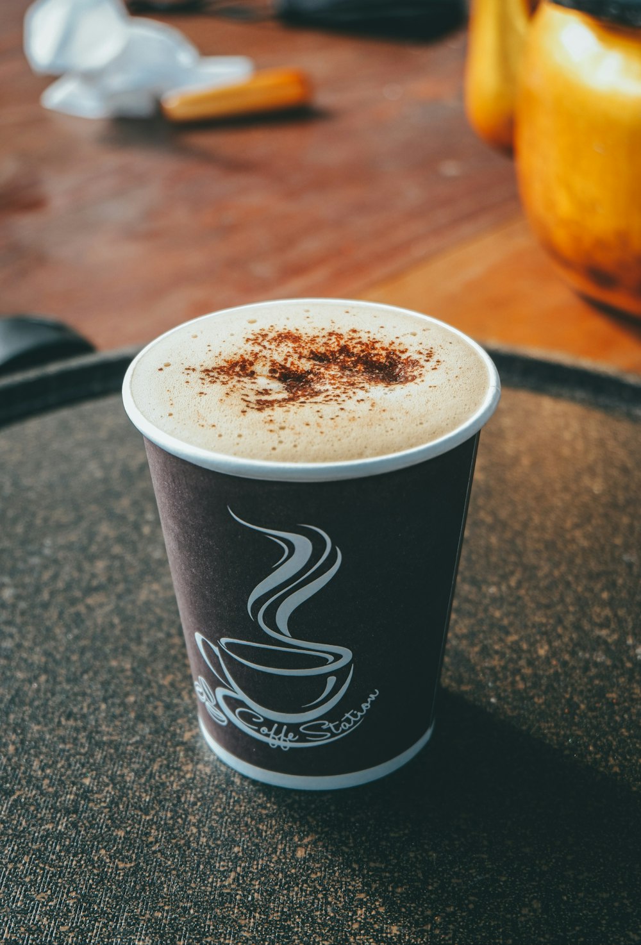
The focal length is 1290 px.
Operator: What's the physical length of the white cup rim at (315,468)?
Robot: About 0.073 metres, I think.
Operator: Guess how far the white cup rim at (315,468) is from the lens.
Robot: It's 0.256 metres away.
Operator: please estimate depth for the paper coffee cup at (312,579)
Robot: The camera is 0.275 metres from the paper coffee cup at (312,579).
